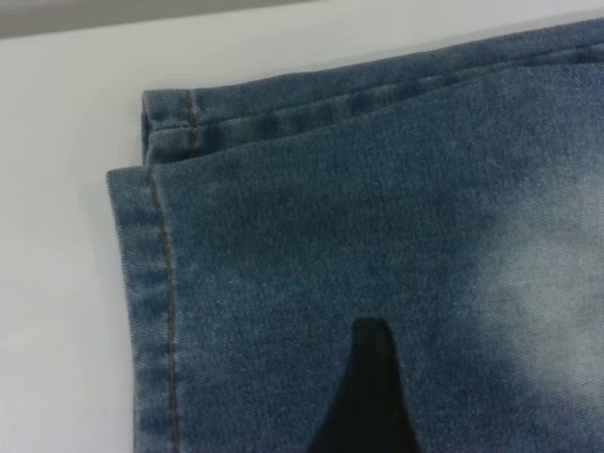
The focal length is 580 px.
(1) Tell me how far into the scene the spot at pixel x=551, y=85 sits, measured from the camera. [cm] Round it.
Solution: 23 cm
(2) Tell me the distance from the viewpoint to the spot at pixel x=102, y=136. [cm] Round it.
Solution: 23 cm
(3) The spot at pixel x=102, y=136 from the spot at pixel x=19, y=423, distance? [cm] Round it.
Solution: 11 cm
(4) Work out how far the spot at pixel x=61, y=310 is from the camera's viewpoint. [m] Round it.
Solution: 0.22 m
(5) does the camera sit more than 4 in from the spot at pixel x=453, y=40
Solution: yep
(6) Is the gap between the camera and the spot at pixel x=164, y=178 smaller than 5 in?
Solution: nope
